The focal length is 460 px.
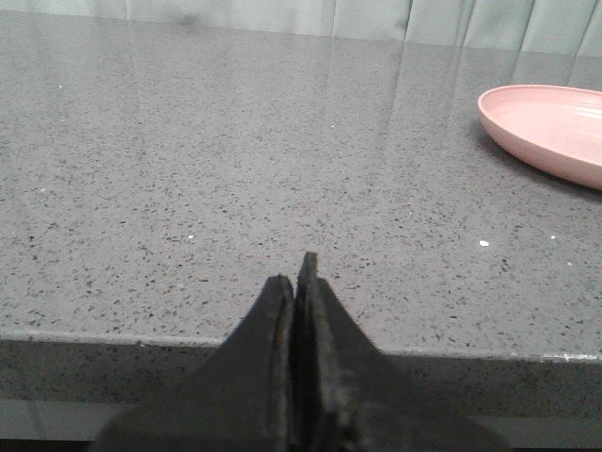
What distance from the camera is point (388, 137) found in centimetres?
38.3

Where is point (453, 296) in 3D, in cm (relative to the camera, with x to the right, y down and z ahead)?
(7.1, 4.2, 21.6)

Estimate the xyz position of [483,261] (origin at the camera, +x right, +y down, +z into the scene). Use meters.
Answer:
(0.094, 0.029, 0.242)

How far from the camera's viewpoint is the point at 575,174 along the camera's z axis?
1.011 feet

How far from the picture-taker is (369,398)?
0.212ft

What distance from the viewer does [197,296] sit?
0.664 ft

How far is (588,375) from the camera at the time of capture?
19.0cm

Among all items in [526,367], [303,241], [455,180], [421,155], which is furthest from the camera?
[421,155]

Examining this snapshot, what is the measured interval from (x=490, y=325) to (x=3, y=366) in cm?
19.8

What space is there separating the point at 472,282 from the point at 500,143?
16.4 centimetres

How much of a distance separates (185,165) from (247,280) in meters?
0.13

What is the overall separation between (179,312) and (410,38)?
2.171ft

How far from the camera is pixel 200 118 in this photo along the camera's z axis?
389 millimetres

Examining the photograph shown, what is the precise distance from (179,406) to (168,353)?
12.9 cm

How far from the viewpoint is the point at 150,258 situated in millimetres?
223

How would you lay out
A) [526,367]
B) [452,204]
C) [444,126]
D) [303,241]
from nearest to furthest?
[526,367]
[303,241]
[452,204]
[444,126]

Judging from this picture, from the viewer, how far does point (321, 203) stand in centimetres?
28.1

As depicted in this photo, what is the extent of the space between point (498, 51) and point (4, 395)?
30.11 inches

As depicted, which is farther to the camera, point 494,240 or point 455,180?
point 455,180

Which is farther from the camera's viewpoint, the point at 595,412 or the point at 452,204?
the point at 452,204

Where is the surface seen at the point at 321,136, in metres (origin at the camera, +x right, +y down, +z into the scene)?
(0.016, -0.056, 0.374)

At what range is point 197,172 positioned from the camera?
304 mm

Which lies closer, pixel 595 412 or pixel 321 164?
pixel 595 412
